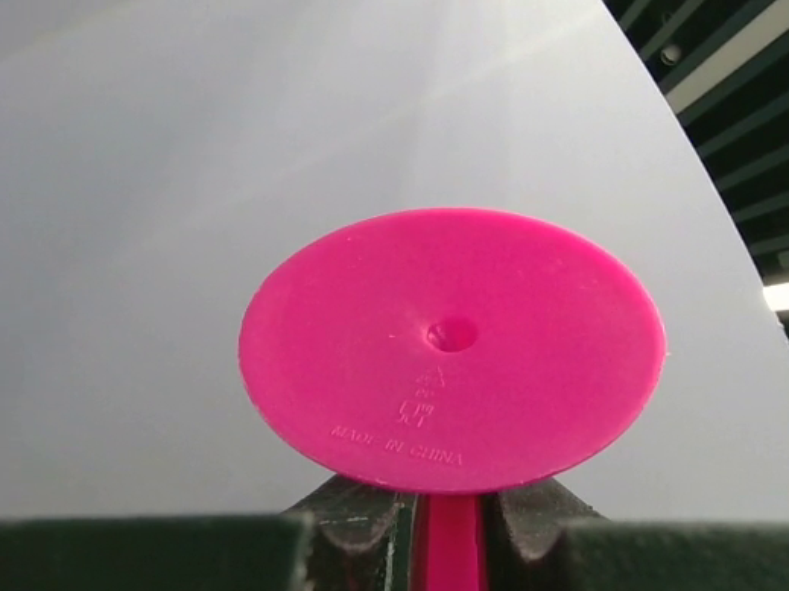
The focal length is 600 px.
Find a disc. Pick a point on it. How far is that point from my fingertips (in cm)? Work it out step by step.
Where the fingertips would meet: at (452, 417), depth ~ 14.9 cm
Disc: at (449, 351), depth ~ 10.9 cm
Ahead = object depth - fingertip depth = 10.9 - 14.9 = -4.0 cm
Right of the fingertips ~ 0.0 cm
Down from the fingertips ~ -1.7 cm
Total distance = sqrt(ahead**2 + right**2 + down**2) = sqrt((-4.0)**2 + 0.0**2 + (-1.7)**2) = 4.3 cm
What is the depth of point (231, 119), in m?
0.615
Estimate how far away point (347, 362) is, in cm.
10.0
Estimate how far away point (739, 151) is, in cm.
270.0
